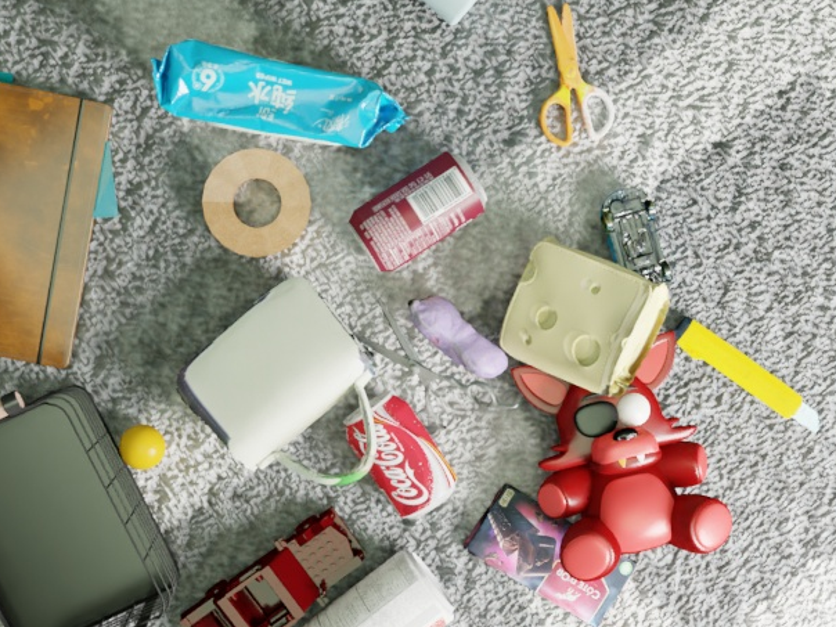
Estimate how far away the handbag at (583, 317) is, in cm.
110.3
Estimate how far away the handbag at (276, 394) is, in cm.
109.9
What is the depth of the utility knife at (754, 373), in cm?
118.1
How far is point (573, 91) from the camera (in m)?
1.13
